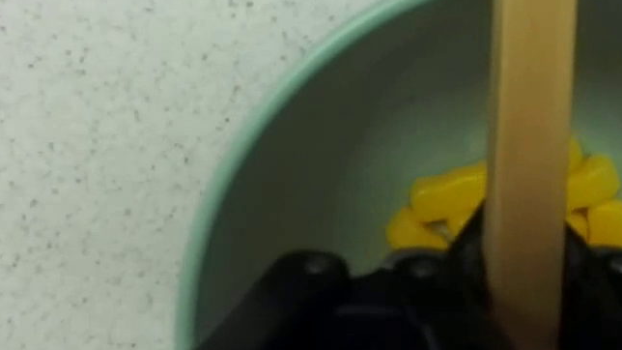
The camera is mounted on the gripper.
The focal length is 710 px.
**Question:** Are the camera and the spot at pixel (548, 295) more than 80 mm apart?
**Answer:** Yes

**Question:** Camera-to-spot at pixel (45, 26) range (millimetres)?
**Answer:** ~228 mm

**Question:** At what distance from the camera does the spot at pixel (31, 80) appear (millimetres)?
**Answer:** ~232 mm

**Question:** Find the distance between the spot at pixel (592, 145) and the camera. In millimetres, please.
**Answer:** ~206 mm

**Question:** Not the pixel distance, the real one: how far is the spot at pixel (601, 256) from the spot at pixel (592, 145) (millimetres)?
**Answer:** ~85 mm

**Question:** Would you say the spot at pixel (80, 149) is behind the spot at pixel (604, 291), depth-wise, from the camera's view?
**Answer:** Yes

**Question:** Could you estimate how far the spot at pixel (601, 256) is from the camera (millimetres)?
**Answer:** ~131 mm

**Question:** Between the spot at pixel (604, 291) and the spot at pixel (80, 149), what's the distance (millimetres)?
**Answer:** ~173 mm

